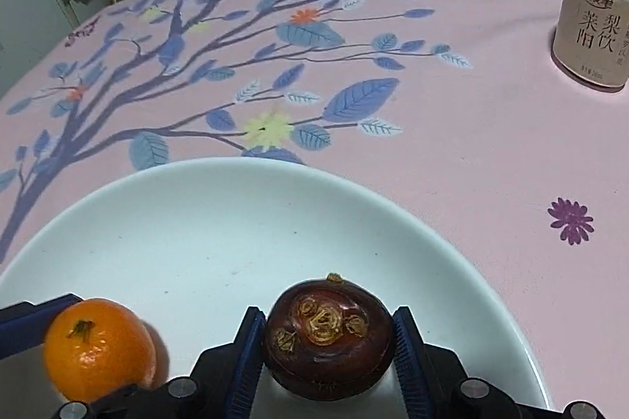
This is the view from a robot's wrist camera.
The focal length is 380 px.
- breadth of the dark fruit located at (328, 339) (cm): 4
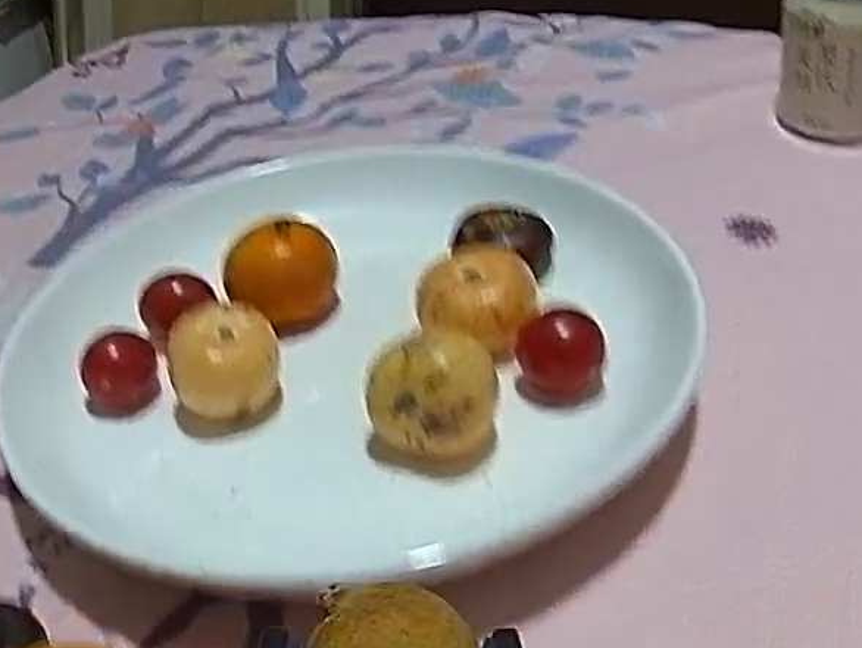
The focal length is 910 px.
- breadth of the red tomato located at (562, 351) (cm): 3
